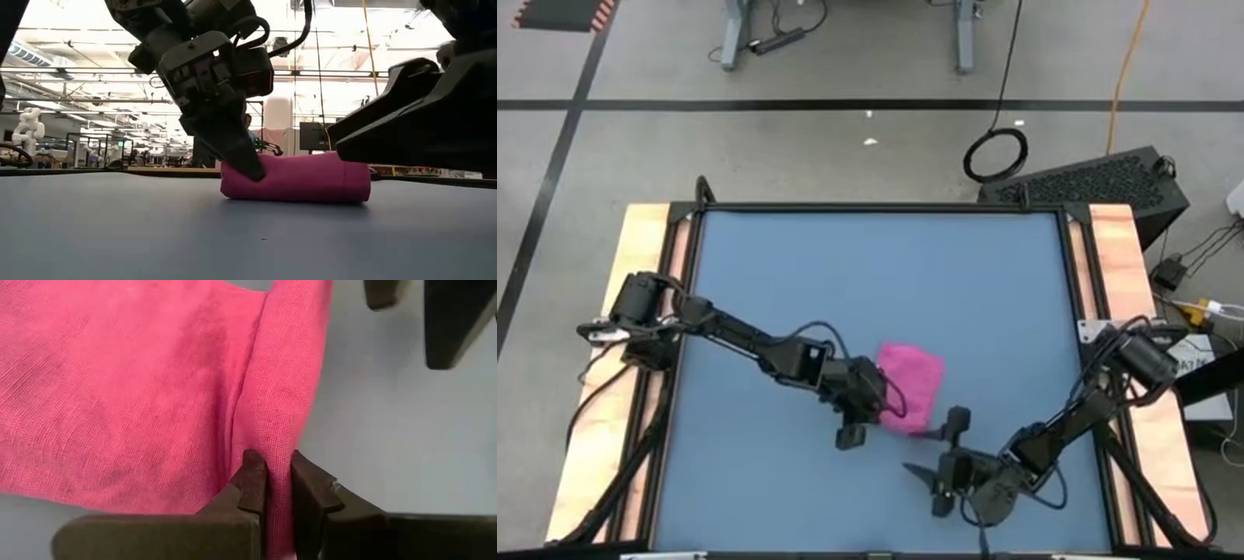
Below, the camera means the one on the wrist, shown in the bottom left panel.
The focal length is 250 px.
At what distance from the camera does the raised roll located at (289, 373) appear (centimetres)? 10.4
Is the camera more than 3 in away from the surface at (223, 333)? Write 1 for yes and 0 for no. 1
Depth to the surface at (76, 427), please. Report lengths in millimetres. 107
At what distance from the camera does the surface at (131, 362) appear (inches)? 4.9
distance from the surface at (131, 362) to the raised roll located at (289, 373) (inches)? 3.1
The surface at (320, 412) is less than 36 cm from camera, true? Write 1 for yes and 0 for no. 1
